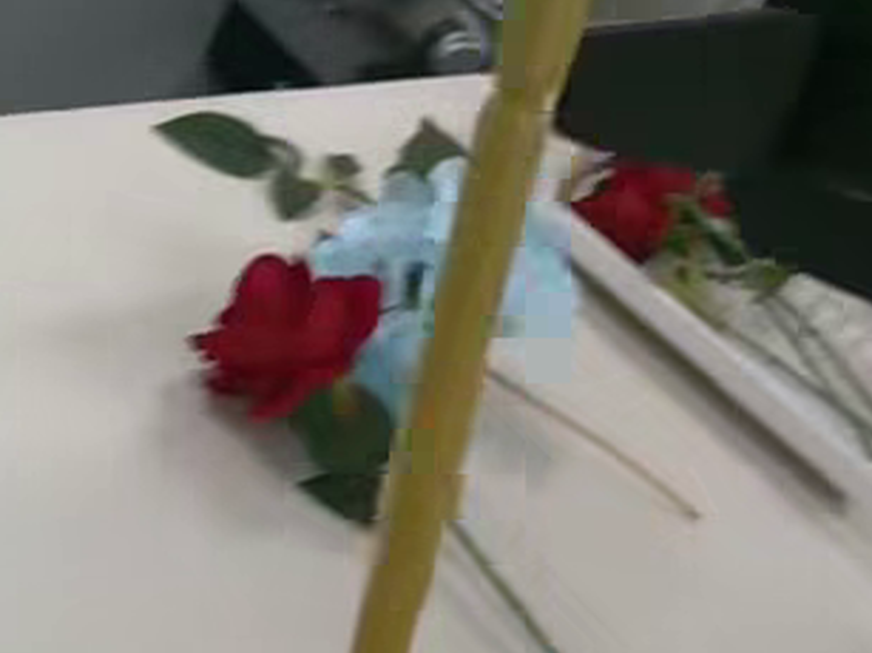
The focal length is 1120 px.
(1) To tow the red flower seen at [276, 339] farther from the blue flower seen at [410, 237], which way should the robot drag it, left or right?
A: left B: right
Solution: A
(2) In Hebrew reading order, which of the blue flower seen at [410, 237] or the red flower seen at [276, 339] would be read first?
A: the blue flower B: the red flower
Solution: A
